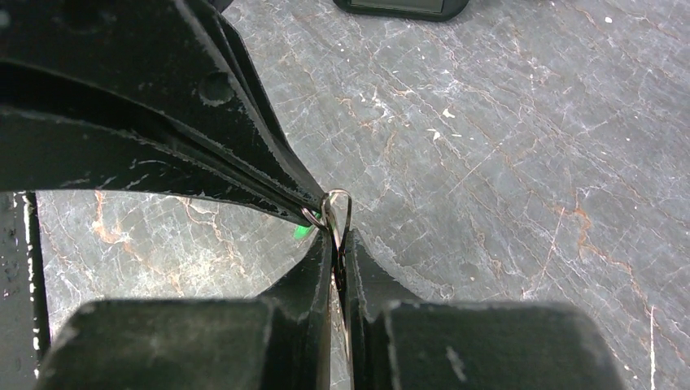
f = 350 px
If I'm looking through this camera, how far away is the point at x=329, y=266, in centimetres? Roughly is fine.
10 centimeters
Range to the point at x=652, y=129, in centimetres? Roughly is fine.
30 centimeters
Give the depth of the point at x=419, y=251 relative to the camera. (Unit: centimetres) Roughly is fine.
27 centimeters
Say the depth of the point at x=520, y=174. (Unit: centimetres) Roughly is fine.
29 centimeters
How far back from the lens is the point at x=333, y=206, in centimetres? Roughly is fine.
15 centimeters
